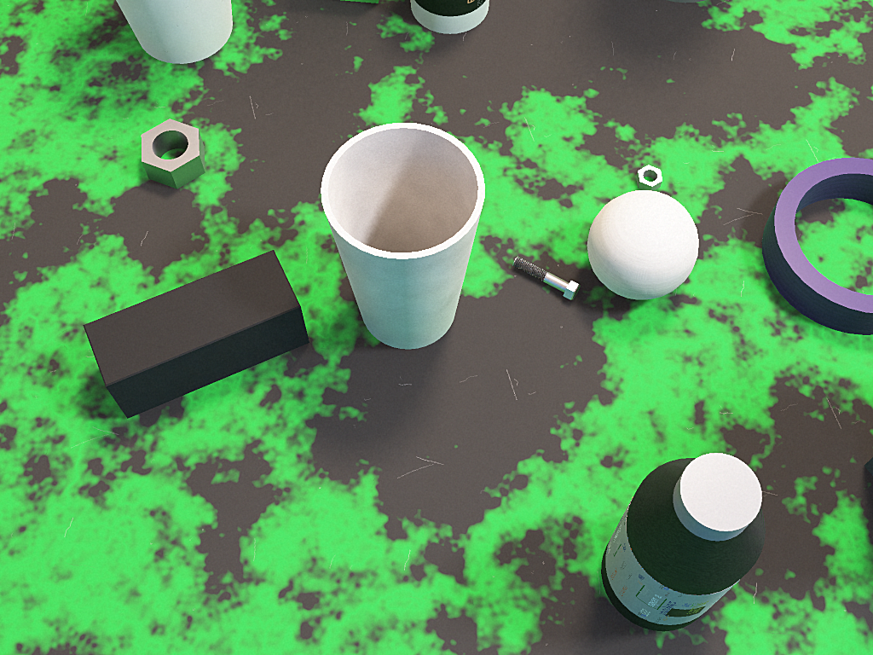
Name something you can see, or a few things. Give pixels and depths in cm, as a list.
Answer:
- bottle (684, 541): 39.9 cm
- cup (403, 213): 53.0 cm

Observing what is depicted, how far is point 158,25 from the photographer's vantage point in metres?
0.602

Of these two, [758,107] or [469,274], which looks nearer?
[469,274]

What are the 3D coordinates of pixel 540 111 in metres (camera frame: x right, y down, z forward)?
(0.061, -0.128, 0.622)

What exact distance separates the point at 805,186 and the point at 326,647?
0.346m

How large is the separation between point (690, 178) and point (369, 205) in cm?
19.8

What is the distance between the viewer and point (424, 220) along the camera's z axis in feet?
1.748

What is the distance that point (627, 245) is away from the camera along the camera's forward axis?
1.708 feet

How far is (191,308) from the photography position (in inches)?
20.25

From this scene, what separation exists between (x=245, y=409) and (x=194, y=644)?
0.117 metres

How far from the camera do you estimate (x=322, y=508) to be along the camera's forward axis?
51.1 centimetres

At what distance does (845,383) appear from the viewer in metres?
0.542

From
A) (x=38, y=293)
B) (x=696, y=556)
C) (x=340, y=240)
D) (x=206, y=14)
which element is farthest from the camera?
(x=206, y=14)

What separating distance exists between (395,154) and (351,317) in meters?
0.104

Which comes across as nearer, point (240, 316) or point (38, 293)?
point (240, 316)

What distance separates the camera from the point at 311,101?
0.624 m

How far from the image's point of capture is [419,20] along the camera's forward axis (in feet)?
2.136

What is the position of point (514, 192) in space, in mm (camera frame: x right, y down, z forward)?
(44, -77, 595)
